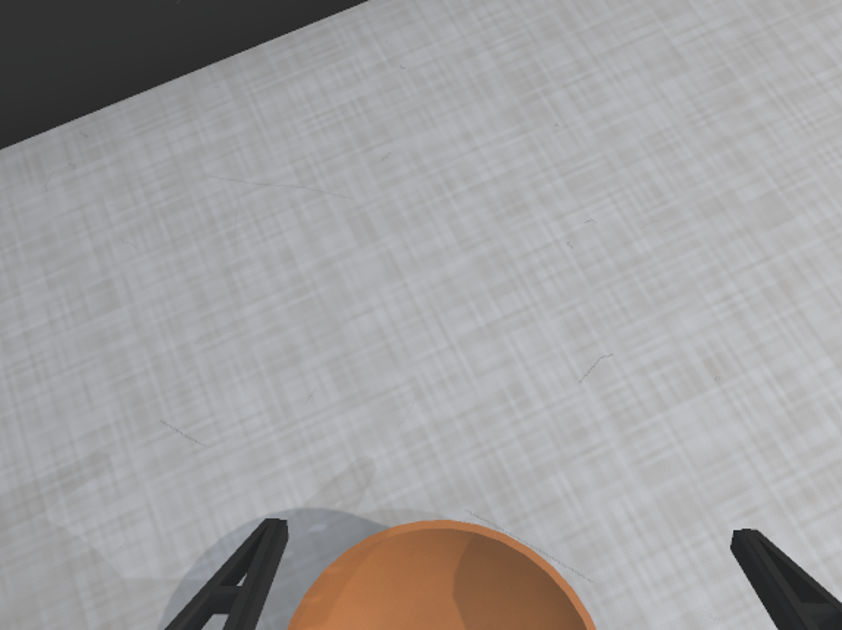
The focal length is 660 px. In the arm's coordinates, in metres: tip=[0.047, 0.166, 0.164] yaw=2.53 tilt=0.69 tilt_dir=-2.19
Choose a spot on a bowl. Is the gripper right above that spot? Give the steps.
Bowl: pixel (441, 626)
Spot straight below the gripper: (477, 547)
Error right in the picture ≈ -0.013 m
Error up in the picture ≈ -0.029 m
Picture right, in the arm's axes = (cos(yaw), sin(yaw)) = (cos(2.53), sin(2.53)) = (-0.819, 0.574)
Picture up, in the arm's axes = (-sin(yaw), cos(yaw)) = (-0.574, -0.819)
Move = error right × picture right + error up × picture up = -0.013 × (-0.819, 0.574) + (-0.029) × (-0.574, -0.819) = (0.027, 0.016) m
Goal = tip + move = (0.047, 0.166) + (0.027, 0.016) = (0.074, 0.182) m
Length of the move = √(0.027² + 0.016²) = 0.031 m
Lined up (within 0.02 m)? 0.031 ≥ 0.02, so no
